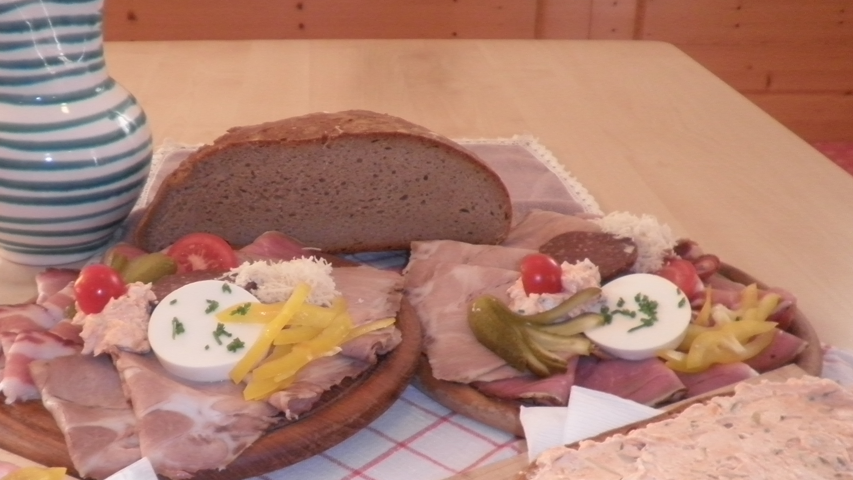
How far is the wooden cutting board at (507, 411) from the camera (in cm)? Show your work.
Edges: (424, 391), (802, 311)
Physical span ~ 25.6 cm
Span in the image = sqrt((802 - 424)**2 + (391 - 311)**2) = 386 px
Focal length ~ 1040 px
Distance = focal length * physical span / span in the image = 1040 * 25.6 / 386 = 69.0 cm
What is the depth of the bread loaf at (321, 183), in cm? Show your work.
Edges: (144, 212), (512, 209)
Physical span ~ 31.0 cm
Span in the image = sqrt((512 - 144)**2 + (212 - 209)**2) = 368 px
Distance = focal length * physical span / span in the image = 1040 * 31.0 / 368 = 87.6 cm
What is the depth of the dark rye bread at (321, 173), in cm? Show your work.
Edges: (145, 211), (511, 208)
Physical span ~ 30.9 cm
Span in the image = sqrt((511 - 145)**2 + (211 - 208)**2) = 366 px
Distance = focal length * physical span / span in the image = 1040 * 30.9 / 366 = 87.8 cm
